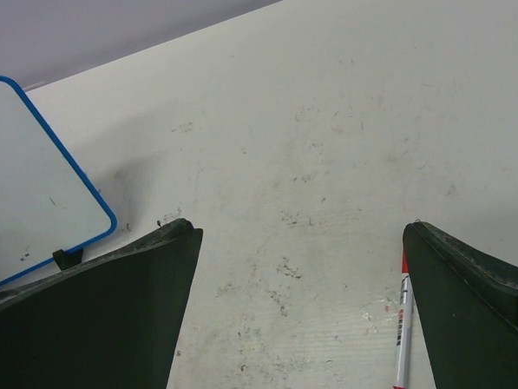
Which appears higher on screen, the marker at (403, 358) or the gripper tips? The gripper tips.
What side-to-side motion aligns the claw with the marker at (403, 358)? Right: 3.3 inches.
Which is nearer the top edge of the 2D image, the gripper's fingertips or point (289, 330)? The gripper's fingertips.
